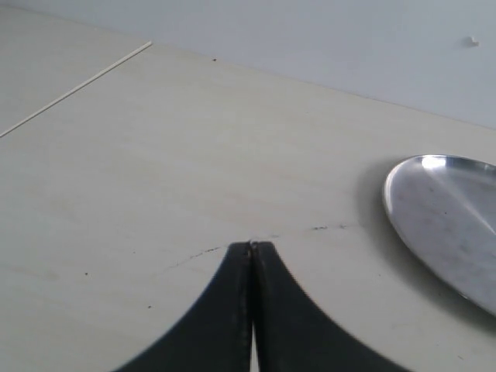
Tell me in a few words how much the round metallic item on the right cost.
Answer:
Can't tell from the photo.
What is the forward (approach-axis) distance from the jaw tips to the plate near (449, 225), in mm?
Answer:
265 millimetres.
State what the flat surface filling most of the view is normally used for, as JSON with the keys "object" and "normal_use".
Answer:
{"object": "tabletop", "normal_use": "holding objects and providing a surface to work on"}
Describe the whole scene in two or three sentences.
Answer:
A pale, worn tabletop with dark scratches and specks fills most of the view. A shiny silver-grey plate or tray is partly visible at the right edge, and a dark, pointed gripper shape rises from the bottom centre. A thin light-coloured line runs diagonally at the upper left.
